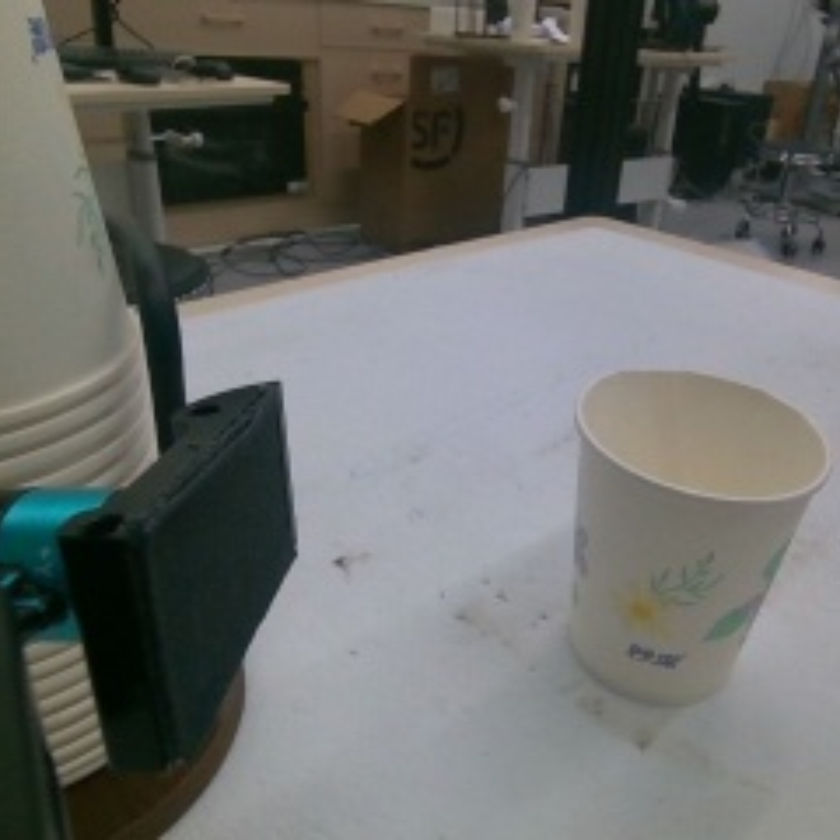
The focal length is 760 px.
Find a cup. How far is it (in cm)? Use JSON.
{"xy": [691, 526], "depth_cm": 18.3}
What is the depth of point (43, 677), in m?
0.157
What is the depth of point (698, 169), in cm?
407.8
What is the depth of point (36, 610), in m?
0.072
